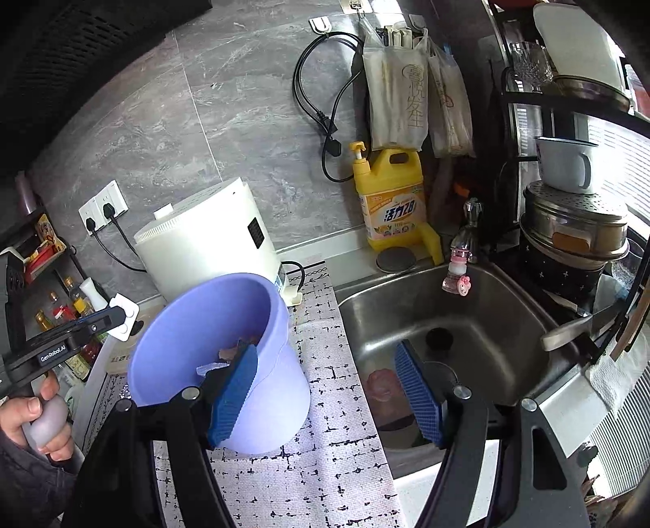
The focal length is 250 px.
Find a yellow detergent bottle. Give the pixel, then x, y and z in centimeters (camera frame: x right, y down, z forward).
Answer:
(394, 203), at (13.8, -14.9, 46.8)

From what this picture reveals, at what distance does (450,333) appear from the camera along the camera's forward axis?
18.58 inches

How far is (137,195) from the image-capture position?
441 millimetres

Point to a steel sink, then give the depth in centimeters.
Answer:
(455, 325), 48.4 centimeters

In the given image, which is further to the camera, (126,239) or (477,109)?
(126,239)

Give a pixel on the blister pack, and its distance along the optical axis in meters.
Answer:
(131, 310), 0.187 meters

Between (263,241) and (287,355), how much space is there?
0.749ft

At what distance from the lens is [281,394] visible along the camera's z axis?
0.728 feet

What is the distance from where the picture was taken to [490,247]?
15.85 inches

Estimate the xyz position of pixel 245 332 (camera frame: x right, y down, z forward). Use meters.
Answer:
(-0.108, 0.074, 0.325)

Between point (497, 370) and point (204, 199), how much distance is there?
1.924 feet

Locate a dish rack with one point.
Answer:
[575,105]

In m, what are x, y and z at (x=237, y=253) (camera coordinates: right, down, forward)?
(-0.124, -0.035, 0.340)

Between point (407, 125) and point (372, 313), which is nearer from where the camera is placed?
point (407, 125)

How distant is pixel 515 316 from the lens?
34.2 cm

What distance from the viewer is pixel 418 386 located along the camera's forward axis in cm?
8.4

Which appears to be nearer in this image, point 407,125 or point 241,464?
point 241,464

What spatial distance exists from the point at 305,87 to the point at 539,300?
1.893 feet

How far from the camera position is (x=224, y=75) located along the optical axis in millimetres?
346

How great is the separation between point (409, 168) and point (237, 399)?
487 millimetres

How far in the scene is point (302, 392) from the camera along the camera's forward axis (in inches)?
10.69
